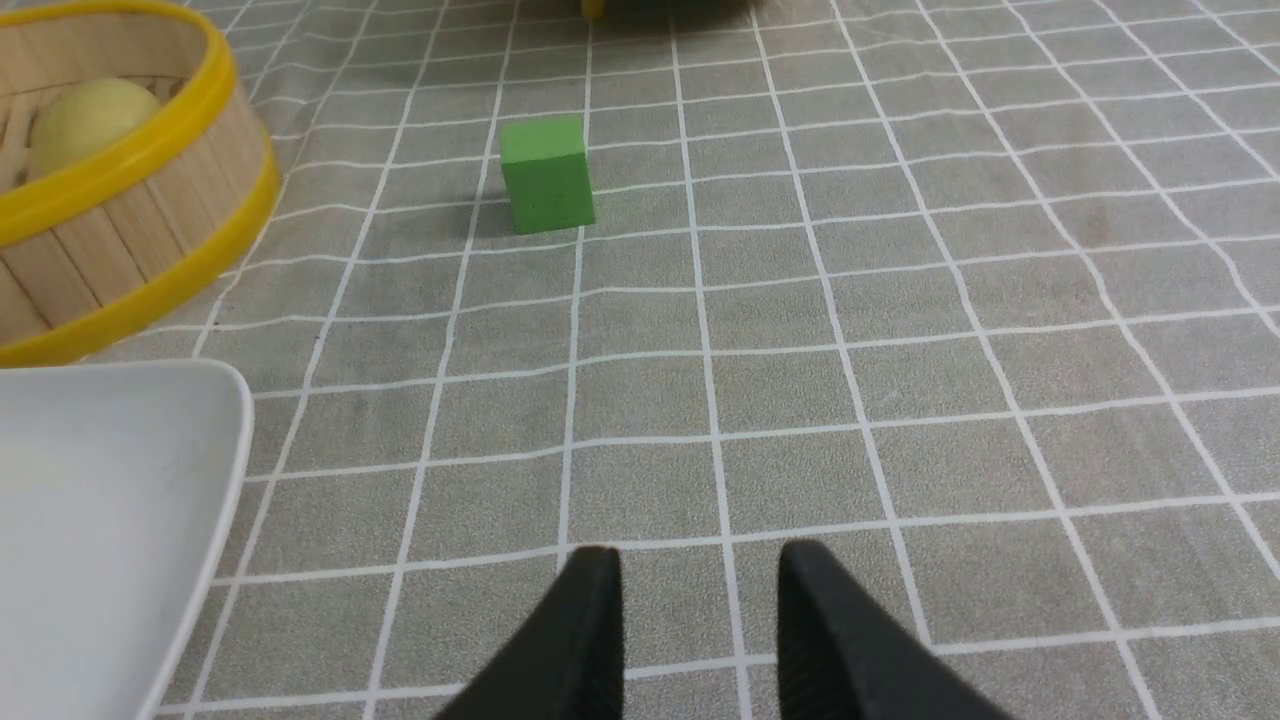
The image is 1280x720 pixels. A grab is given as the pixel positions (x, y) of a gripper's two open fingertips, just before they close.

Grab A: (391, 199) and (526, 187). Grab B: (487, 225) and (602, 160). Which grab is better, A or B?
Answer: B

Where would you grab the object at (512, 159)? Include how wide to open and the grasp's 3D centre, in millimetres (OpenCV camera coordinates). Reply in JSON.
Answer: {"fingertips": [[487, 201], [614, 183]], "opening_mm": 57, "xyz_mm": [-48, -82, 401]}

